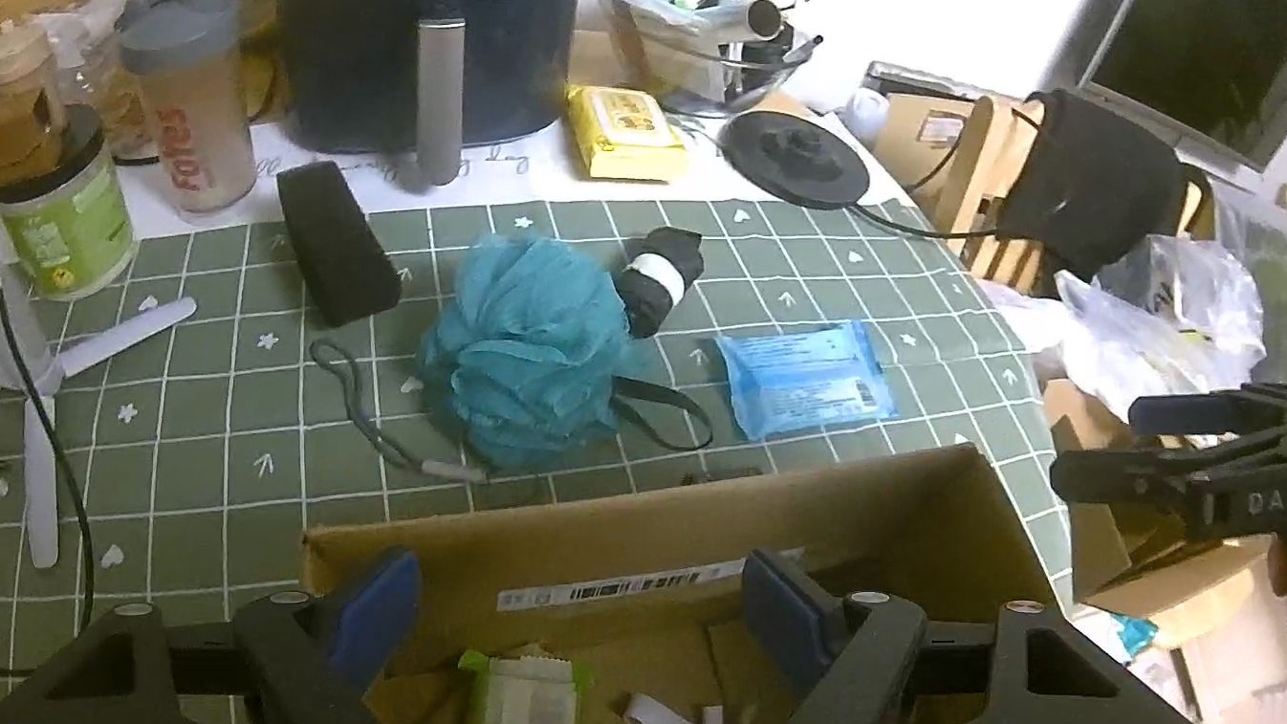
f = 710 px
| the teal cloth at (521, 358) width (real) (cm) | 10.9 |
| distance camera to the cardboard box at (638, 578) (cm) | 26.7 |
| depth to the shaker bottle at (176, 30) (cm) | 36.2 |
